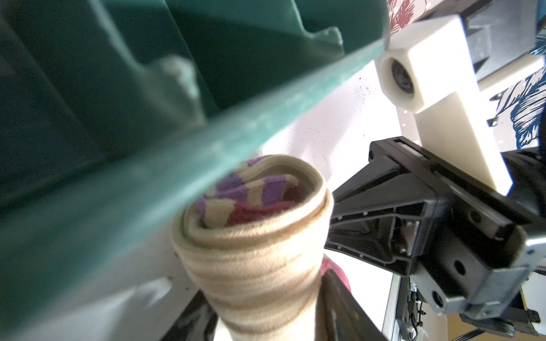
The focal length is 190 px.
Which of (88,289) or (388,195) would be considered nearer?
(88,289)

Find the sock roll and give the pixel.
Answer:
(251,251)

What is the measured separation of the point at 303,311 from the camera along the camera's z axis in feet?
0.241

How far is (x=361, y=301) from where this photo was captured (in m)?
0.238

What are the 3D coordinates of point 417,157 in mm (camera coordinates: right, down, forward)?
(99, -7, 130)

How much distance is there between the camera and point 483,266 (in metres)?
0.091

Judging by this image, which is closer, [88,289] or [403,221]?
[88,289]

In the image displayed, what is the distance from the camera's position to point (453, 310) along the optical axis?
107mm

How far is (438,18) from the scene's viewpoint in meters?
0.074

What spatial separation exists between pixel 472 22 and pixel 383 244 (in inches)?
4.56

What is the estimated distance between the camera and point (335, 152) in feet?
0.724

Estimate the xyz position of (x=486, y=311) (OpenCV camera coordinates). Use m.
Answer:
(0.115, 0.072, 0.102)

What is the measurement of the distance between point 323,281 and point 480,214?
82 millimetres

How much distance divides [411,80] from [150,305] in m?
0.147

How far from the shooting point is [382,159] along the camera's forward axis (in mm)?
138

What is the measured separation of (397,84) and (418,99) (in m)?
0.014

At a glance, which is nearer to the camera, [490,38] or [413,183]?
[490,38]

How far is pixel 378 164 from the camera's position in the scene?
13.6 cm
